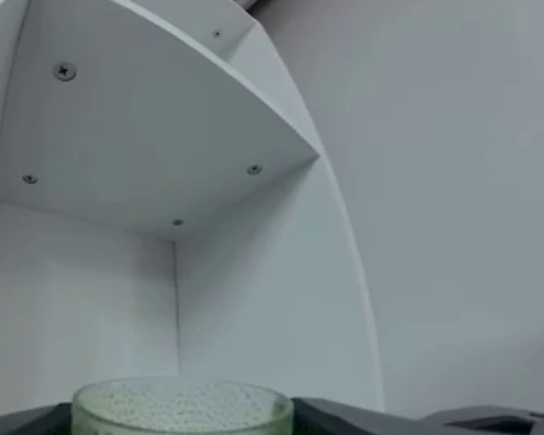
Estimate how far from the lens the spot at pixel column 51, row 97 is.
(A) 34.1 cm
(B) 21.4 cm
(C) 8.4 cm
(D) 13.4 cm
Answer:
D
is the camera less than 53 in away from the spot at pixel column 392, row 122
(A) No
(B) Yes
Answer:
B
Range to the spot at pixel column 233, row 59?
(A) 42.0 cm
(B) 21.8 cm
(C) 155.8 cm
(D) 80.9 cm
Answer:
A
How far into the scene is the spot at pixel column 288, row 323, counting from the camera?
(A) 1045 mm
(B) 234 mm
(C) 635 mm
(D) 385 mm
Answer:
B
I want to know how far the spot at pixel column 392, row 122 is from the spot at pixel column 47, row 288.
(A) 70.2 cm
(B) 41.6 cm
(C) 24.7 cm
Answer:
A
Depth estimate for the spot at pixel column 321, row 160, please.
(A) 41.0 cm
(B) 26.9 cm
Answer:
B
